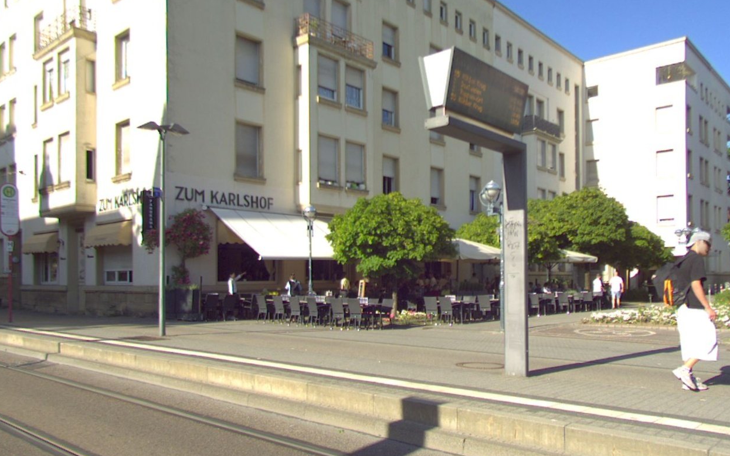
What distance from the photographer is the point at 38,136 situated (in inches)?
1030

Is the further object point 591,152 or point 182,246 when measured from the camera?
point 591,152

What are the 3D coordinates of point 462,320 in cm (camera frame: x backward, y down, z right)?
(-2069, 324, 350)

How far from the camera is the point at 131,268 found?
21.7m

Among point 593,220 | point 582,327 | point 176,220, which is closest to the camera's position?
point 582,327

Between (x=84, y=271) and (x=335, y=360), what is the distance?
1932cm

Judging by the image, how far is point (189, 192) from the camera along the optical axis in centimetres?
2091

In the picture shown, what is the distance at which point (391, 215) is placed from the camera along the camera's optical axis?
60.7ft

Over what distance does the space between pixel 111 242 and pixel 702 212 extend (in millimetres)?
43778

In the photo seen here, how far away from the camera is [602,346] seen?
11817 mm

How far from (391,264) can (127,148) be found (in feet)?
37.9

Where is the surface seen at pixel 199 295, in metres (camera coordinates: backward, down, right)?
(-18.48, 2.09, -5.23)

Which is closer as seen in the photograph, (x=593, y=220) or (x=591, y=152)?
(x=593, y=220)

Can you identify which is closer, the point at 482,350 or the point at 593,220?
the point at 482,350

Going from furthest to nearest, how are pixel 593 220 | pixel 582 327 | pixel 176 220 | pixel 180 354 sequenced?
pixel 593 220 > pixel 176 220 > pixel 582 327 > pixel 180 354

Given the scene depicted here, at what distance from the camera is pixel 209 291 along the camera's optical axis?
21.0 m

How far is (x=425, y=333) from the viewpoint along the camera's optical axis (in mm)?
15326

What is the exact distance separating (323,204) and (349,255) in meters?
5.74

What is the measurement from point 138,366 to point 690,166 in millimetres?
45224

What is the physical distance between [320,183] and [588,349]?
1550 cm

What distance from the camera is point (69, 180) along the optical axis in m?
24.1

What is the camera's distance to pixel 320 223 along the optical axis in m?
24.8

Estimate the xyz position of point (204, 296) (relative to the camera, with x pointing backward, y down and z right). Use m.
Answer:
(-20.09, 2.30, -5.50)
